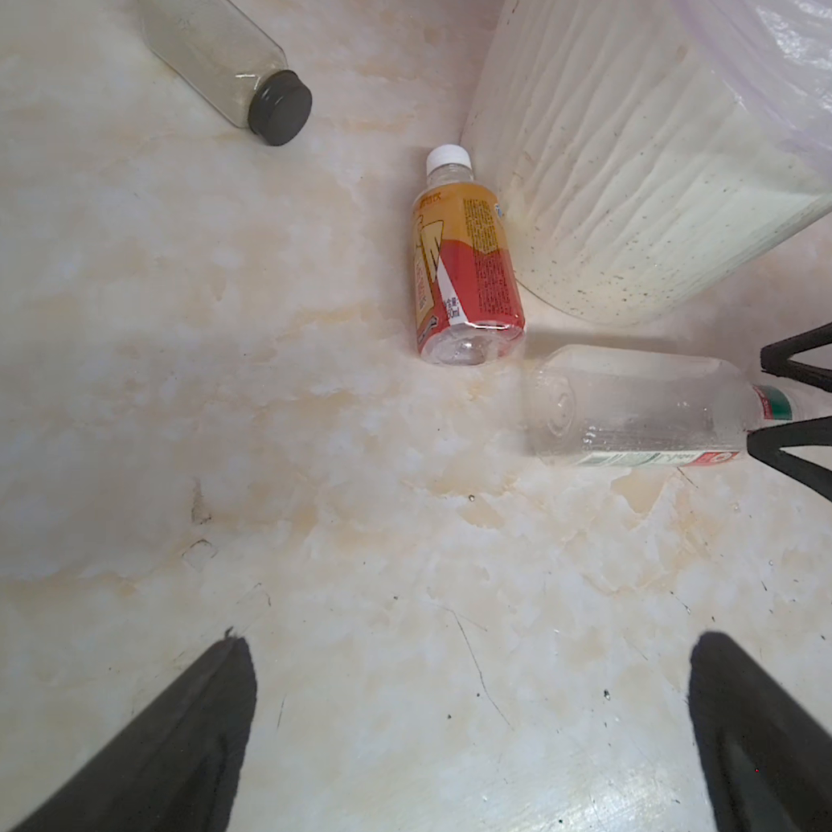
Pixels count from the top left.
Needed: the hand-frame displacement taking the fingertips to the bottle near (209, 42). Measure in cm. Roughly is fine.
Left by 15 cm, up by 11 cm and forward by 31 cm.
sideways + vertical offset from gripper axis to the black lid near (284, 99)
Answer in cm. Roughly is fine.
Left by 11 cm and up by 8 cm.
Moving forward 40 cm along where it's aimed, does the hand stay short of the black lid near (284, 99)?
No.
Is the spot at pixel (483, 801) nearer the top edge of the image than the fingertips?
No.
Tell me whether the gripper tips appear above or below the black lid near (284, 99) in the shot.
Below.
